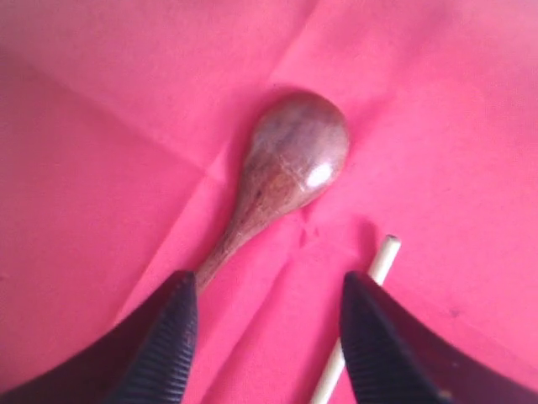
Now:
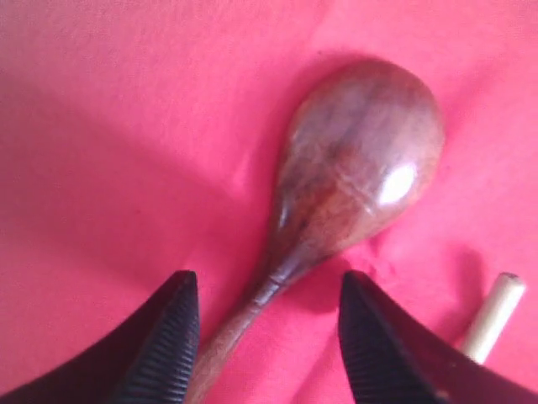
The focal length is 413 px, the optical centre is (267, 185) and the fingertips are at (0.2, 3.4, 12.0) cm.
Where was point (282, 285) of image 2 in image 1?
[243, 238]
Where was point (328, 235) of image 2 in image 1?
[274, 201]
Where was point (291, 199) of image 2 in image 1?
[251, 176]
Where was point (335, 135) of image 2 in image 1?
[281, 136]
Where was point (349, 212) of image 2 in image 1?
[288, 186]
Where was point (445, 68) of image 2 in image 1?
[352, 100]
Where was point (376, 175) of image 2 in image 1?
[305, 163]
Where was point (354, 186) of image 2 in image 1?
[291, 169]
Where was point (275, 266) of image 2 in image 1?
[239, 224]
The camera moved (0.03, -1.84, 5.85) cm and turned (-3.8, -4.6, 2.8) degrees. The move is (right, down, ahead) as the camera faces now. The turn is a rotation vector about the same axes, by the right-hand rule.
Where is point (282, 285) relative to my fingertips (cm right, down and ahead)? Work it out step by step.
In image 1: (243, 238)
Lens distortion: small
Corrected for the turn = (243, 238) rotated by (3.8, 4.6, -2.8) degrees = (278, 211)
Disparity in y = 211 - 285 = -74 px
Pixels from centre = 211 - 185 = 26 px
Depth = (focal length · move down - pixels from centre · move ahead) / disparity = (413 · (-1.84) - 26 · 5.85) / (-74) = (-759.92 - 152.1) / (-74) = -912.02 / (-74) = 12.3 cm
Right of the camera = (x - centre x) · depth / focal length = (282 - 267) · 12.3 / 413 = 0.4 cm
Down from the camera = (y - centre y) · depth / focal length = (285 - 185) · 12.3 / 413 = 3.0 cm
Offset = (right, down, depth) - fingertips = (0.4, 3.0, 12.3) - (0.2, 3.4, 12.0) = (0.2, -0.4, 0.3) cm
Is that point where the fingertips would close? yes
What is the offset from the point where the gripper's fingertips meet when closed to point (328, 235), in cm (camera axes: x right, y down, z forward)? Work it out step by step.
In image 1: (274, 201)
Lens distortion: small
Corrected for the turn = (274, 201) rotated by (3.8, 4.6, -2.8) degrees = (307, 172)
Disparity in y = 172 - 235 = -63 px
Pixels from centre = 172 - 185 = -13 px
Depth = (focal length · move down - pixels from centre · move ahead) / disparity = (413 · (-1.84) - (-13) · 5.85) / (-63) = (-759.92 - (-76.05)) / (-63) = -683.87 / (-63) = 10.9 cm
Right of the camera = (x - centre x) · depth / focal length = (328 - 267) · 10.9 / 413 = 1.6 cm
Down from the camera = (y - centre y) · depth / focal length = (235 - 185) · 10.9 / 413 = 1.3 cm
Offset = (right, down, depth) - fingertips = (1.6, 1.3, 10.9) - (0.2, 3.4, 12.0) = (1.4, -2.1, -1.1) cm
Is that point where the fingertips would close? no
